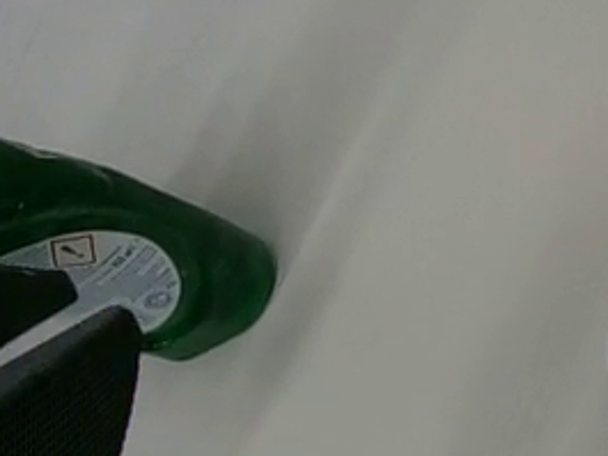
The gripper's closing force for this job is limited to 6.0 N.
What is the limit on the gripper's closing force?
6.0 N
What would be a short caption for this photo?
Gripper at a green bottle
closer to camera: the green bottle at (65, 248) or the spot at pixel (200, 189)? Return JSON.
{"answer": "green bottle at (65, 248)"}
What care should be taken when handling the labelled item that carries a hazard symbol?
Grip gently and avoid spills
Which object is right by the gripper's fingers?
The green bottle
